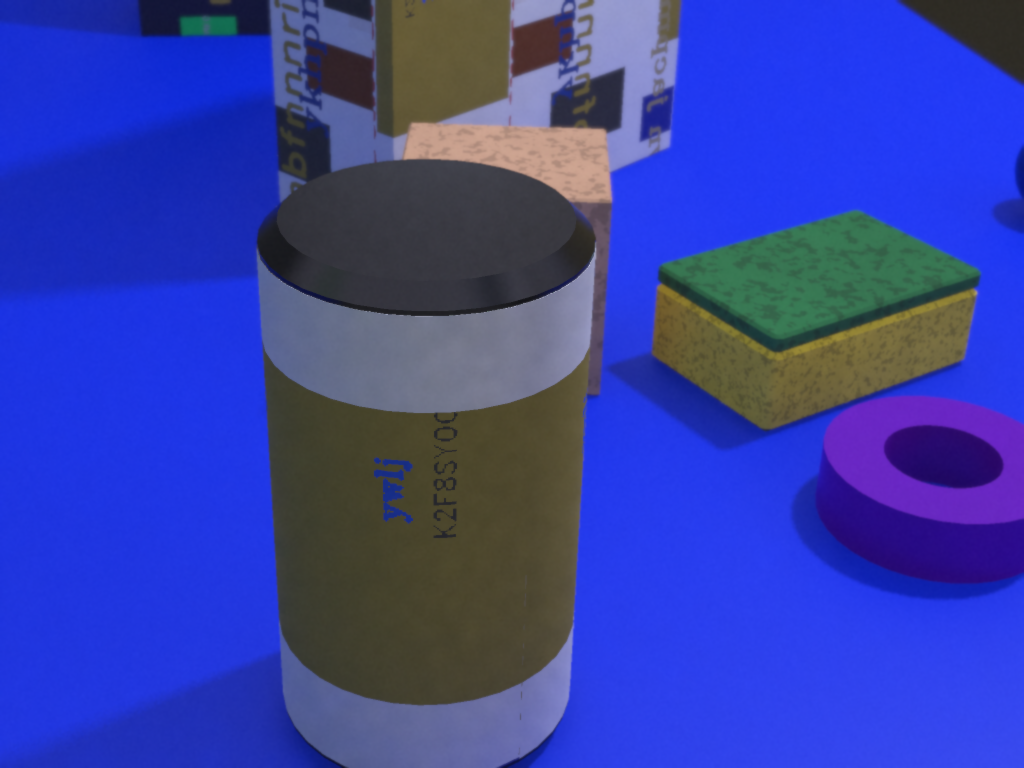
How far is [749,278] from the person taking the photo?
48.4 centimetres

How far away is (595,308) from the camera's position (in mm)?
469

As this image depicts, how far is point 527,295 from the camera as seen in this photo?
281mm

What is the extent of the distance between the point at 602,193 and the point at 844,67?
35.8 centimetres

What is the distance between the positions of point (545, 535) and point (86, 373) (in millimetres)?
227

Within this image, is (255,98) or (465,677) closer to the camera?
(465,677)

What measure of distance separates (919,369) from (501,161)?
14.9 centimetres

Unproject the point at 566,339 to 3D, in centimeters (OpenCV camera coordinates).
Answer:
(1.0, -0.8, 29.5)

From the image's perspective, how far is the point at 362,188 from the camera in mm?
312

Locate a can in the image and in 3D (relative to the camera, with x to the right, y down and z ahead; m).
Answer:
(426, 457), at (-0.016, 0.014, 0.291)

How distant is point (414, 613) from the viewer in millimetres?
309

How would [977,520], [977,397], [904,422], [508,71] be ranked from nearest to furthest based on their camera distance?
[977,520] < [904,422] < [977,397] < [508,71]

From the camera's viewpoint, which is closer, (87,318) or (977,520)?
(977,520)

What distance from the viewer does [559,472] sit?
310 mm

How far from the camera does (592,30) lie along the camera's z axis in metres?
0.60

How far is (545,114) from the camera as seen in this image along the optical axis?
0.60 meters

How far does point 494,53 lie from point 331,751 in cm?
30.2

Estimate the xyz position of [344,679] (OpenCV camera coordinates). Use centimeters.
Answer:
(-3.5, 6.1, 32.3)
